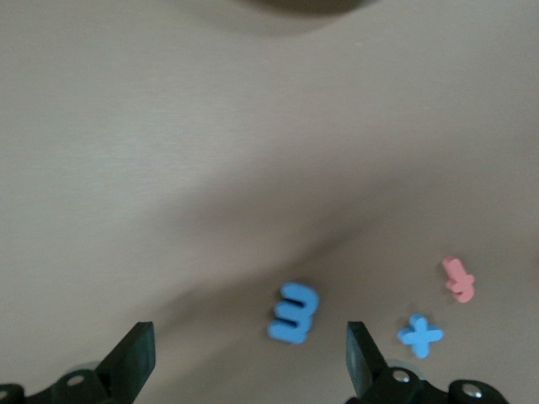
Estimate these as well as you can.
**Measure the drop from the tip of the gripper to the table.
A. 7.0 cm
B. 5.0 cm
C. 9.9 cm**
B

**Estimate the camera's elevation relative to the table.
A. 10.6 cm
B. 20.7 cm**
B

